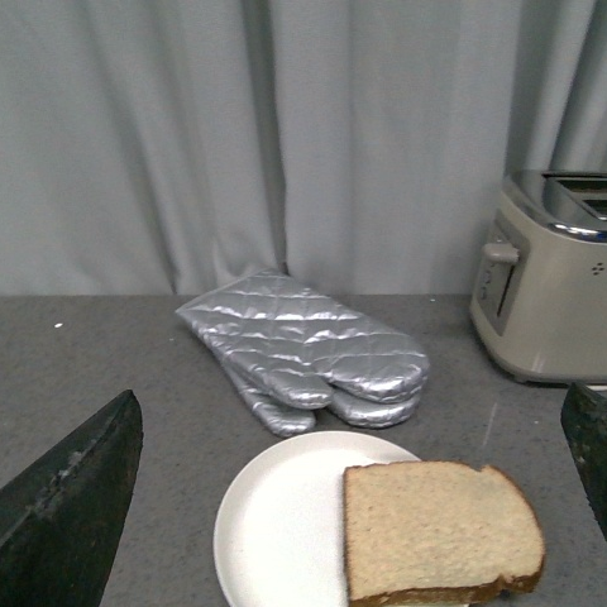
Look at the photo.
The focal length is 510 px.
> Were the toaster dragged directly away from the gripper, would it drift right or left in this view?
right
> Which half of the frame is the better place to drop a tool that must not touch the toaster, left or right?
left
